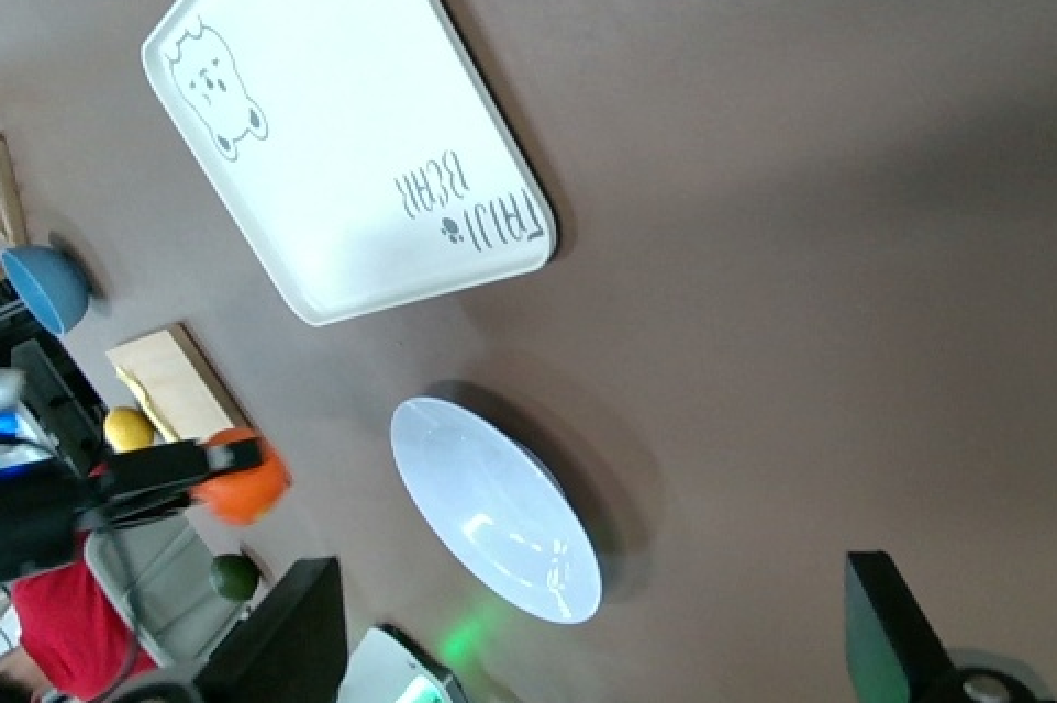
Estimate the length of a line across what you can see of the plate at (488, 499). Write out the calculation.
Actual span ≈ 21.6 cm
Edges: (403, 405), (593, 613)
Apparent span = √((593 − 403)² + (613 − 405)²) = 282 px
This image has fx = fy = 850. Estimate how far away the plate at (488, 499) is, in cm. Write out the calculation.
Depth = focal length × actual span ÷ apparent span = 850 × 21.6 ÷ 282 = 65.1 cm
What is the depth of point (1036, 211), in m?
0.32
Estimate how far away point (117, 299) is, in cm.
110.4
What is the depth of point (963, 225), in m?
0.34
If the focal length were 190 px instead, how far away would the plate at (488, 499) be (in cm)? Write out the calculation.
Depth = focal length × actual span ÷ apparent span = 190 × 21.6 ÷ 282 = 14.6 cm
